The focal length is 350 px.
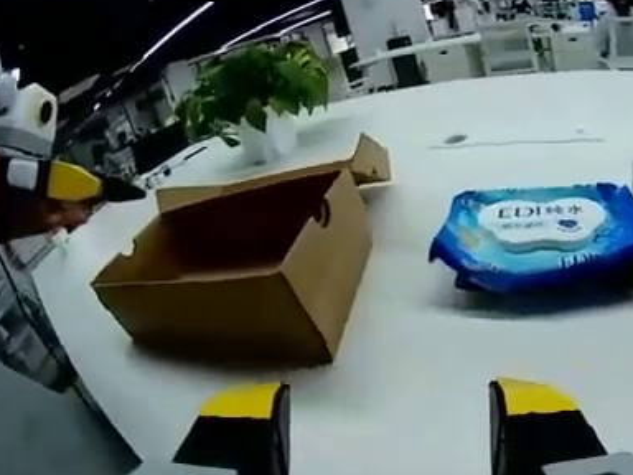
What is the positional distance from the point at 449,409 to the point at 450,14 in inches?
234.40

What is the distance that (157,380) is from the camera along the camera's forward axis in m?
0.310

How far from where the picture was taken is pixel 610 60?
1.448m

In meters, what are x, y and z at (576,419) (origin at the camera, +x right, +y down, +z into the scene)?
(0.066, 0.050, 0.064)

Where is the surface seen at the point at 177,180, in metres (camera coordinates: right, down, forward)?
(-0.489, -0.190, 1.131)

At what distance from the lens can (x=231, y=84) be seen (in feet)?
2.233

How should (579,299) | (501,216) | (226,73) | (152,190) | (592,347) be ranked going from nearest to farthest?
1. (592,347)
2. (579,299)
3. (501,216)
4. (226,73)
5. (152,190)

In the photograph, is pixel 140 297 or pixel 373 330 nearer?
pixel 373 330

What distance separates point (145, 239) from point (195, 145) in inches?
57.21

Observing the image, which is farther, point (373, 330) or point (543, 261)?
point (373, 330)

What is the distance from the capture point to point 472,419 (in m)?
0.171

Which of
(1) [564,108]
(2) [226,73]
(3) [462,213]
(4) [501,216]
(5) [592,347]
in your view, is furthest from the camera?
(2) [226,73]

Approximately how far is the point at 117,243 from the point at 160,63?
5.828 meters

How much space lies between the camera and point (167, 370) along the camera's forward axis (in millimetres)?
319

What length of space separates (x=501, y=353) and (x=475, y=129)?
47.2cm

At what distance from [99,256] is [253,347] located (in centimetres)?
71.5

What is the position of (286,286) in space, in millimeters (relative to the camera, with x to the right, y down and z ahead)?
(-20, 31, 220)

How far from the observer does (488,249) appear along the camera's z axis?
234 mm

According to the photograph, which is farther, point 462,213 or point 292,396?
point 462,213

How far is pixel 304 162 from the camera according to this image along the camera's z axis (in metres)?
0.719

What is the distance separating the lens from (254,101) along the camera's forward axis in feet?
2.237

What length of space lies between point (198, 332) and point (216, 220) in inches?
6.65

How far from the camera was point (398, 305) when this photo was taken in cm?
27.9
